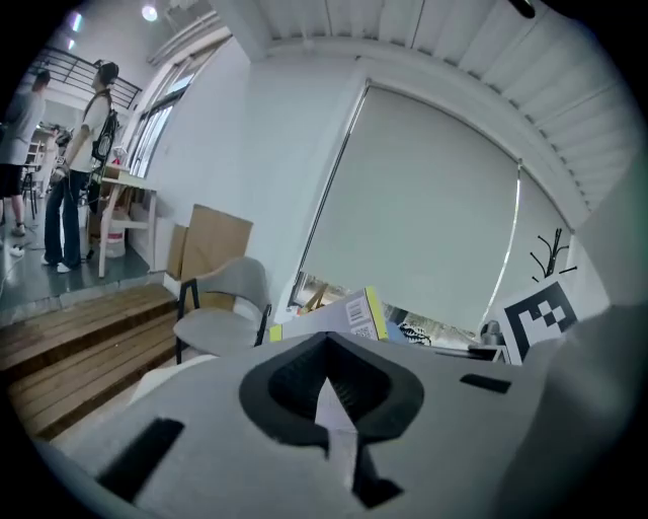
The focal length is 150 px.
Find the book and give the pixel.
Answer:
(344, 316)

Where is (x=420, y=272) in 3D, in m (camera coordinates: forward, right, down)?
(1.041, 0.716, 0.096)

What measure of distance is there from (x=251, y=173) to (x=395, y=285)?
4.368 feet

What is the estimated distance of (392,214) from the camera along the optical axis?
101.8 cm

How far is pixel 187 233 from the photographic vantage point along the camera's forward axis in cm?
101.7

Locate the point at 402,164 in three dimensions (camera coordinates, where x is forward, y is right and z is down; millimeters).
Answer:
(952, 567, -700)

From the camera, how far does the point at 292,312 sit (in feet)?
3.874

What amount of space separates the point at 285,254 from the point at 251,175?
0.620 meters

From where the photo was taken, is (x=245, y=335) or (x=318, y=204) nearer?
(x=245, y=335)

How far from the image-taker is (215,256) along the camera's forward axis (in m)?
1.012

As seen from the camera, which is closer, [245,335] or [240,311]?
[245,335]

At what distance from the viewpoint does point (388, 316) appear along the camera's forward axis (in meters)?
1.161

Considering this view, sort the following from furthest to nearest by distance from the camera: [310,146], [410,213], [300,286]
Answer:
[300,286], [410,213], [310,146]

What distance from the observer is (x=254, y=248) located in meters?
1.000

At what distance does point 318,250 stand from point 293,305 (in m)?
0.535

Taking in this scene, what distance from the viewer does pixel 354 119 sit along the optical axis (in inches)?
37.23

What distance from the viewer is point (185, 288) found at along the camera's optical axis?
2.103ft

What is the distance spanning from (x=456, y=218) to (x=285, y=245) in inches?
50.56
